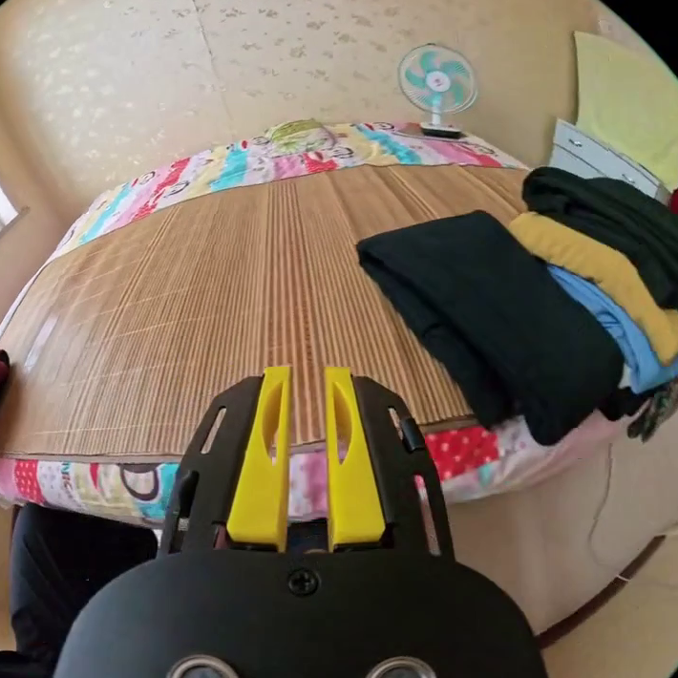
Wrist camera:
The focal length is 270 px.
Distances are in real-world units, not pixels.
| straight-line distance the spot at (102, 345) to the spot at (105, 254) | 475 mm |
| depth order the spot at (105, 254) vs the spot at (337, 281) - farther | The spot at (105, 254) |
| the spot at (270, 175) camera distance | 847 mm |
